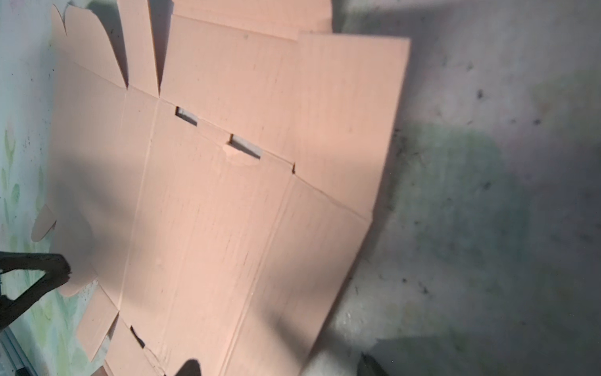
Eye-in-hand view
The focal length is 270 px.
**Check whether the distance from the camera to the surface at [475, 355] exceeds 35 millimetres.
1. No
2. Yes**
2

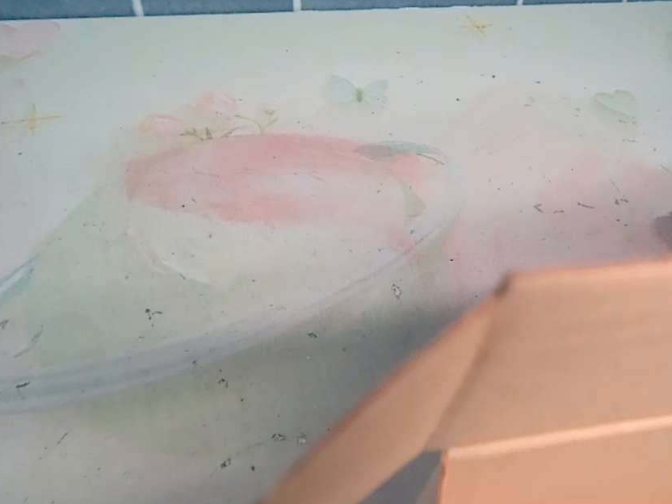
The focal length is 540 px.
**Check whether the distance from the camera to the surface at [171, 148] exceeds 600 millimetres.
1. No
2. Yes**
1

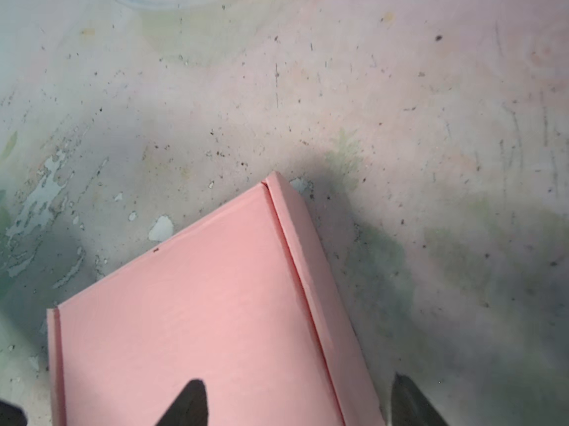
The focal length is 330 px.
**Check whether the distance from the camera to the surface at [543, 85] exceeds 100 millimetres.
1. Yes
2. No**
1

